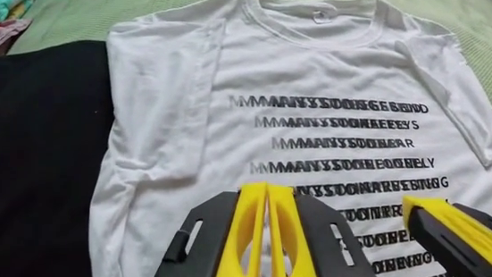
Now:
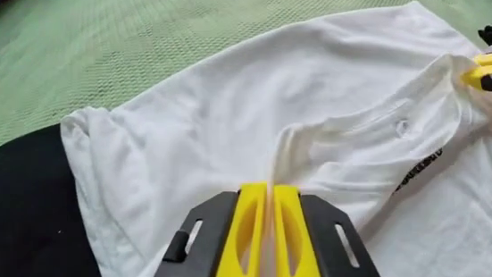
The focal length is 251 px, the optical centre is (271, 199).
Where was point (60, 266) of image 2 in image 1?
[85, 136]
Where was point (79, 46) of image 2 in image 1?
out of view
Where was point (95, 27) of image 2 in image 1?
out of view
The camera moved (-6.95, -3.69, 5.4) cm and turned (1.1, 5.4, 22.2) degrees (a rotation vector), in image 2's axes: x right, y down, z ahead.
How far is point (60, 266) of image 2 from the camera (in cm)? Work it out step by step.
In image 1: (85, 136)
Lens distortion: too large to triangulate
Estimated depth: about 17.2 cm
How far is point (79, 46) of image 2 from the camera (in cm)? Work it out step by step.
In image 1: out of view, so can't triangulate
Estimated depth: about 33.5 cm
